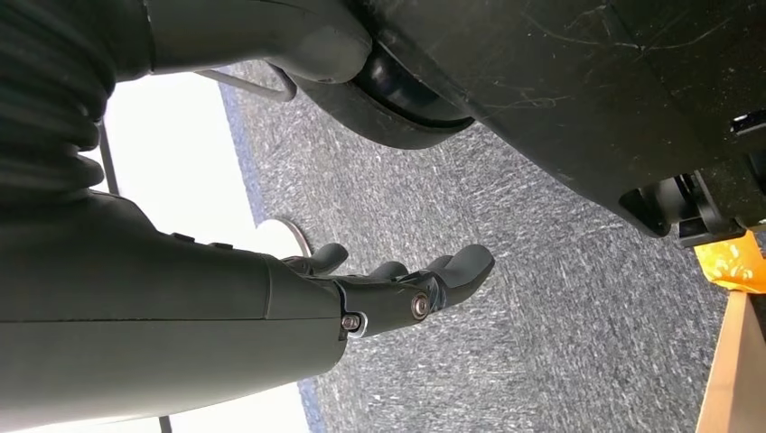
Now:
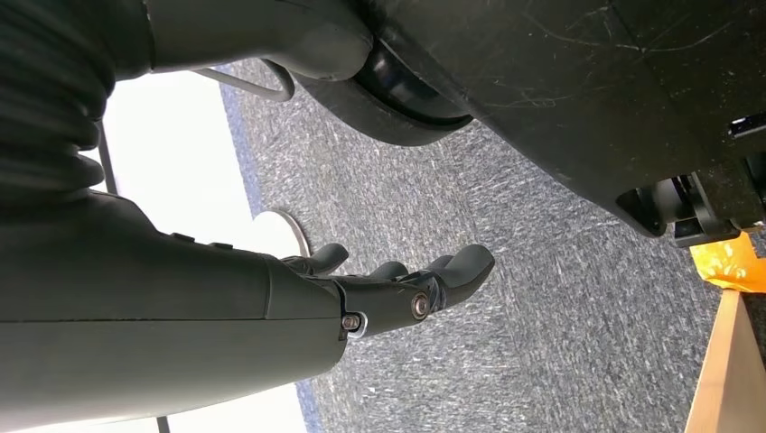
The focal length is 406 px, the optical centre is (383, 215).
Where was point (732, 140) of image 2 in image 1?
[734, 137]
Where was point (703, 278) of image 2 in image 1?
[709, 280]
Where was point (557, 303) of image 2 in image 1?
[562, 307]
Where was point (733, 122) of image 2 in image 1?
[735, 119]
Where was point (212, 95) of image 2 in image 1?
[214, 103]
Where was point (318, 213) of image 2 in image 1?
[321, 220]
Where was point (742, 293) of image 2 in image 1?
[750, 294]
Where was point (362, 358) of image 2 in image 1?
[367, 366]
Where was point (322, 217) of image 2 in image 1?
[324, 225]
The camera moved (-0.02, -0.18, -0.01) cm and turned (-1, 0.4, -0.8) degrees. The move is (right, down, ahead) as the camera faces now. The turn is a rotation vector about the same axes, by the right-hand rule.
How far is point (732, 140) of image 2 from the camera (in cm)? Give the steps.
Match in image 1: (734, 137)
Lens distortion: small
Without the rotation = (734, 137) rotated by (1, -0.4, 0.8) degrees = (731, 135)
Parallax in y = 135 - 140 = -5 px, too small to triangulate
Depth ≈ 15.4 cm
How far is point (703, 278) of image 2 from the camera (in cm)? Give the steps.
Match in image 1: (709, 280)
Lens distortion: small
Without the rotation = (709, 280) rotated by (1, -0.4, 0.8) degrees = (703, 277)
Parallax in y = 277 - 278 = -1 px, too small to triangulate
Depth ≈ 53.6 cm
